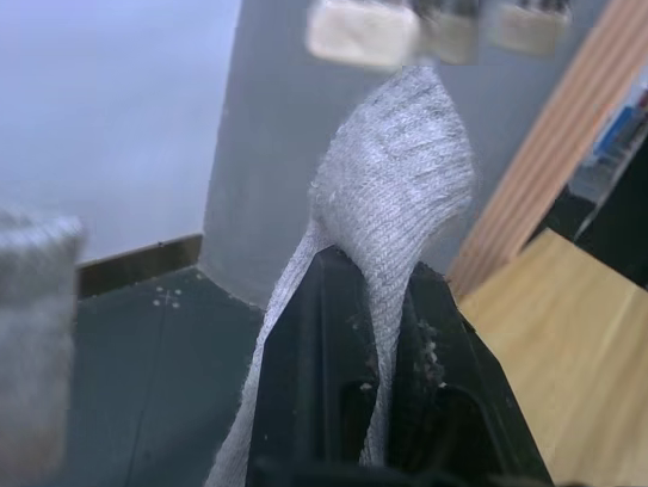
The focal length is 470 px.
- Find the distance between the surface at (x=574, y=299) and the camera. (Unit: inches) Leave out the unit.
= 13.9
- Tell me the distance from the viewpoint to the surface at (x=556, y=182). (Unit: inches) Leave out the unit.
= 15.4
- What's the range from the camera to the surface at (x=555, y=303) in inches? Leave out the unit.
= 13.5
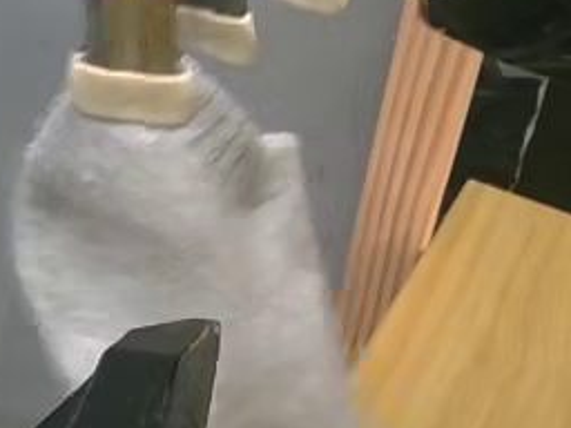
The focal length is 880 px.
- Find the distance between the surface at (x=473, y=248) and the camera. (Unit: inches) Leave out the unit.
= 19.5
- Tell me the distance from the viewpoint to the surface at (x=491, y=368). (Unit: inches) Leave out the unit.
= 15.7
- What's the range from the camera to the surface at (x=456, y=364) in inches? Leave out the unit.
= 15.8
